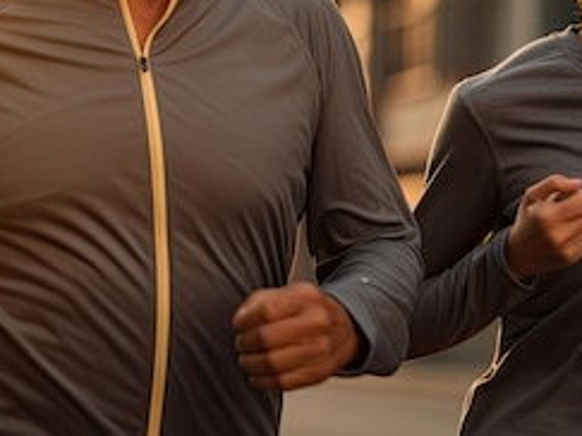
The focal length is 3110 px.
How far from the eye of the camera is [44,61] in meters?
4.22

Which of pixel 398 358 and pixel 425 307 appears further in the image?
pixel 425 307

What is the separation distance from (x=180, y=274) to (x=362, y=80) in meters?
0.47

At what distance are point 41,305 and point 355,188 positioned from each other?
472 mm

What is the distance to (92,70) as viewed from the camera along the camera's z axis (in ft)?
13.8

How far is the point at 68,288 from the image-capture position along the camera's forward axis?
4.13 m

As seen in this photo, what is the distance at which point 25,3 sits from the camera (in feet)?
14.0

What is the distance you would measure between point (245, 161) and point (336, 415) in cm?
2234

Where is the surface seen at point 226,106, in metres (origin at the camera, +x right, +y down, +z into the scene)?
(-0.09, -0.15, 4.19)

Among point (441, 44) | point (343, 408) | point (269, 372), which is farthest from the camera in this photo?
point (441, 44)

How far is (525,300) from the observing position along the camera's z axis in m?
4.72

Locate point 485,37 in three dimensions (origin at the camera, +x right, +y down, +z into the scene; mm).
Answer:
(2890, -2694, 46256)

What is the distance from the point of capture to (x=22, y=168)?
417cm

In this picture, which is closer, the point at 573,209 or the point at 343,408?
the point at 573,209

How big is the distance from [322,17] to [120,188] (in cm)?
42

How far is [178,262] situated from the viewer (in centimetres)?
412

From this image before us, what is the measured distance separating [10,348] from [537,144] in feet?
3.48

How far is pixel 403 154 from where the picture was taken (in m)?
50.0

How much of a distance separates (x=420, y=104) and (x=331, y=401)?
62.5ft

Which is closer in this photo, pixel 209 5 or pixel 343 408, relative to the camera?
pixel 209 5

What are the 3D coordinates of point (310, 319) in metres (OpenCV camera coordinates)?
(0.02, 0.13, 3.88)

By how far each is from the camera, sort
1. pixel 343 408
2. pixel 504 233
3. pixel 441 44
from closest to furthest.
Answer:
1. pixel 504 233
2. pixel 343 408
3. pixel 441 44

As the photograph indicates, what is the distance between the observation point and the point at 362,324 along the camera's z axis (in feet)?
13.1
